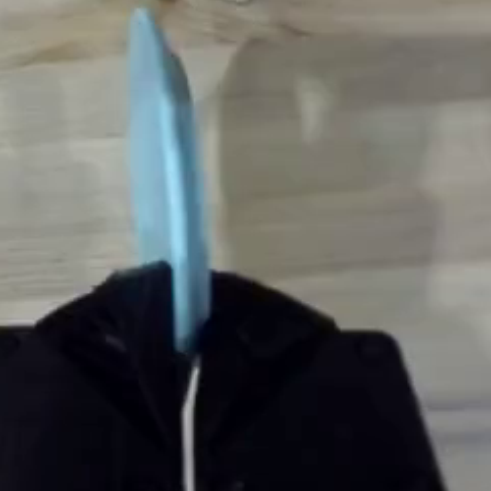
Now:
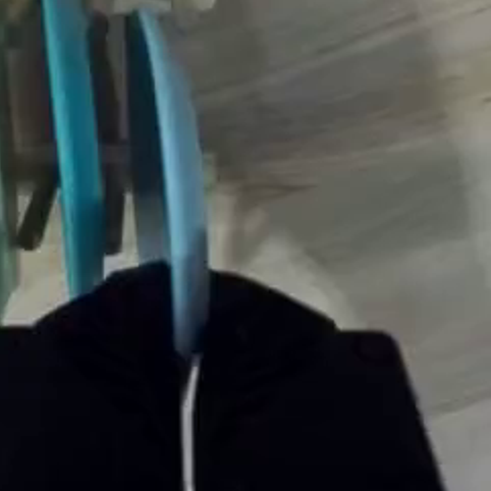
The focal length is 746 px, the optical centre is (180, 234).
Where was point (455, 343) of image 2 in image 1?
[399, 201]
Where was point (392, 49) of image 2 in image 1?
out of view
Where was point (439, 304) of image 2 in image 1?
[392, 161]
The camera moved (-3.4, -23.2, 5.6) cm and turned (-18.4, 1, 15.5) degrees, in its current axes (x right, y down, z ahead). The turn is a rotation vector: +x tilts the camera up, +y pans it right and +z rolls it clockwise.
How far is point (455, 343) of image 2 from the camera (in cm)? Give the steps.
In image 1: (399, 201)
Lens distortion: small
With the camera's turn undone = (399, 201) rotated by (18.4, -1, -15.5) degrees = (350, -110)
Disparity in y = -110 - 343 = -453 px
Pixels from centre = -110 - 234 = -344 px
Depth = (focal length * move down - pixels from centre * move ahead) / disparity = (746 * (-23.2) - (-344) * 5.6) / (-453) = (-17307.2 - (-1926.4)) / (-453) = -15380.8 / (-453) = 34.0 cm
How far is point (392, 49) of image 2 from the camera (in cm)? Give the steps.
In image 1: out of view, so can't triangulate
Depth ~ 28.1 cm
